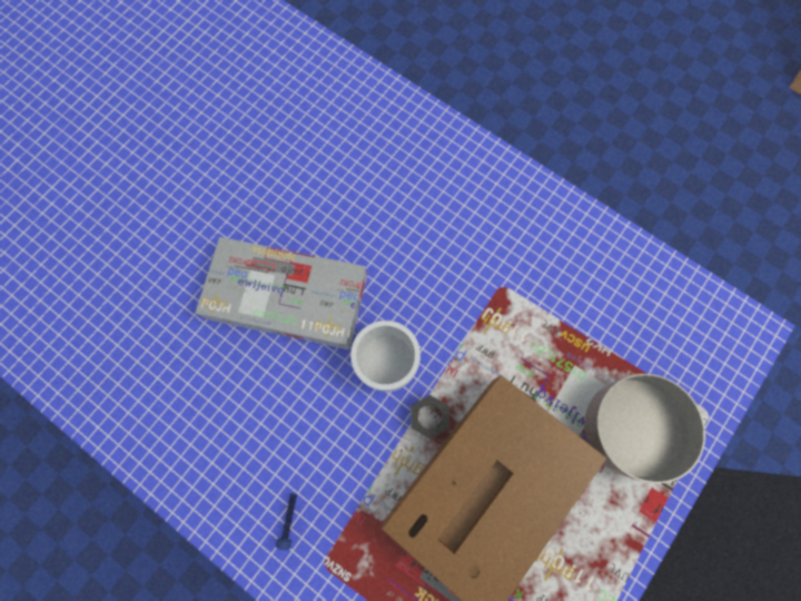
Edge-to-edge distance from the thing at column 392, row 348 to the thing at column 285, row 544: 12.9 centimeters
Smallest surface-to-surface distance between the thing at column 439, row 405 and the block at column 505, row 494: 0.6 centimeters
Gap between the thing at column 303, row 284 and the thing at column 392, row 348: 0.9 centimeters
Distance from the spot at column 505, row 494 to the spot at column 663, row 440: 18.6 centimeters
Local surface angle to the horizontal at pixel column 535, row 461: 0 deg
